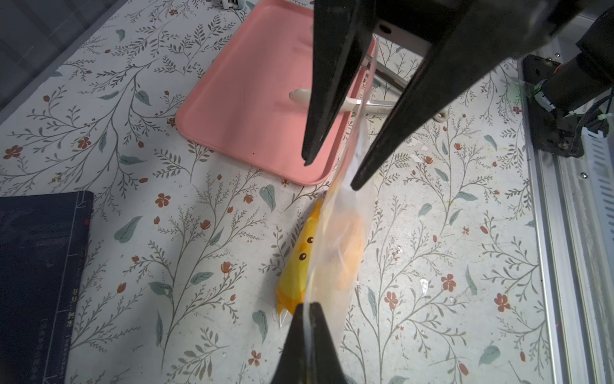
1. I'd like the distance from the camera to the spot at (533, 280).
25.9 cm.
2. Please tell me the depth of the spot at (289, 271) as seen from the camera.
20.9 cm.
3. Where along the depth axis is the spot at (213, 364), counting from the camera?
20.6 cm.
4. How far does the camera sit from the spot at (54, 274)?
21.2 cm.
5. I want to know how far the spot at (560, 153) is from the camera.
32.8 cm.
